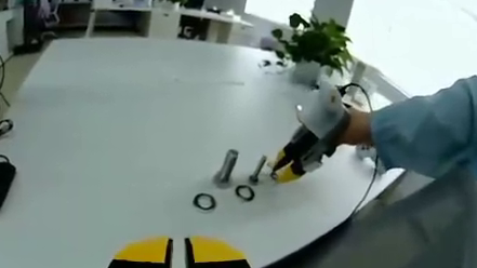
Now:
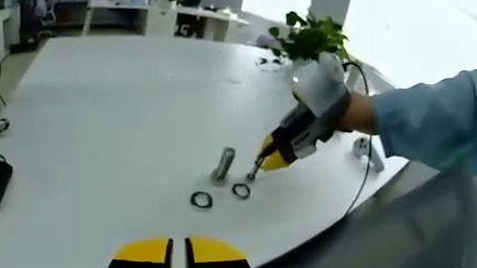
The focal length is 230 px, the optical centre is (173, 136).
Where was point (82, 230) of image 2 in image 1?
[85, 231]
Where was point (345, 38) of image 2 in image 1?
[348, 40]
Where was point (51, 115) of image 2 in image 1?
[55, 116]
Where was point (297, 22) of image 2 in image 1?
[301, 24]
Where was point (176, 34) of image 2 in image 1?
[180, 35]
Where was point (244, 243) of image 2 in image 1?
[245, 244]
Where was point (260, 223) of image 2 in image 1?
[262, 224]
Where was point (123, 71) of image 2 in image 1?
[127, 73]
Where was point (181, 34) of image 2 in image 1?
[184, 35]
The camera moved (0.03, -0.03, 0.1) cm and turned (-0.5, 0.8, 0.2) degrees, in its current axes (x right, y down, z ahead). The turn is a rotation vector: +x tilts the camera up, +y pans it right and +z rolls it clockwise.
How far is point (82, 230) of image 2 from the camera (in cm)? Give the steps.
Match in image 1: (85, 231)
Lens distortion: too large to triangulate
Estimated depth ≈ 27.6 cm
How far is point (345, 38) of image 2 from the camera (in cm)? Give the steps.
Match in image 1: (348, 40)
Lens distortion: too large to triangulate
Estimated depth ≈ 79.0 cm
